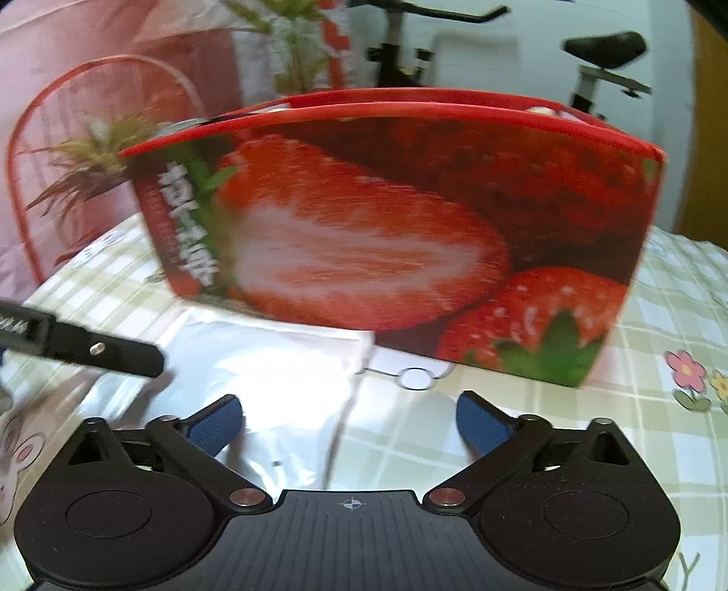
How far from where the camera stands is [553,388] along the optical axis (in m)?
0.15

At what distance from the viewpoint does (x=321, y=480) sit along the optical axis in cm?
13.6

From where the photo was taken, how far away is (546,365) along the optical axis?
15.1cm

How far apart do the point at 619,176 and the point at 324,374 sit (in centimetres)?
16.1

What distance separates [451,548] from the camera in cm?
4.2

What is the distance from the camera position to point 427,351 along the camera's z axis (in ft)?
0.59

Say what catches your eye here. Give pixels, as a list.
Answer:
- red-framed mesh hamper (47, 102)

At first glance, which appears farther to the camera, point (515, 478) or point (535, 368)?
point (535, 368)

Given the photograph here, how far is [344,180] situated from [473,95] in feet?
0.75

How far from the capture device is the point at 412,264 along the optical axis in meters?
0.15

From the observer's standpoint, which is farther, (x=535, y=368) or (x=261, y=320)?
(x=261, y=320)

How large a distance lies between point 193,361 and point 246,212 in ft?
0.30

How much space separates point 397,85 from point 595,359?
1.03 metres

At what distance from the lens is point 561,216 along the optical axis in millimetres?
105

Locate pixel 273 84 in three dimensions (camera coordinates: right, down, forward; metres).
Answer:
(-0.175, -0.549, 0.647)

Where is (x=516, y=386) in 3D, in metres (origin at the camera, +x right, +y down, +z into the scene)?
(0.088, 0.036, 0.160)

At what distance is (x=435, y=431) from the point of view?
0.15 m

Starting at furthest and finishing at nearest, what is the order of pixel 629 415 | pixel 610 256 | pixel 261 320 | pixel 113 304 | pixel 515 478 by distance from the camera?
1. pixel 113 304
2. pixel 261 320
3. pixel 629 415
4. pixel 610 256
5. pixel 515 478
